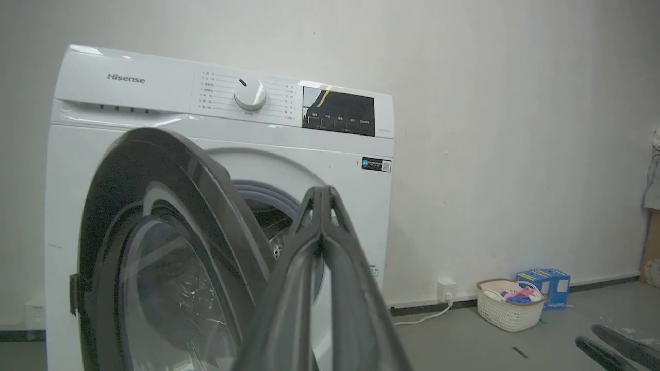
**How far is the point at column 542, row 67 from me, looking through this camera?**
About 1.264m.

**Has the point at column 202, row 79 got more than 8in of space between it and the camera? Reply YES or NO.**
YES

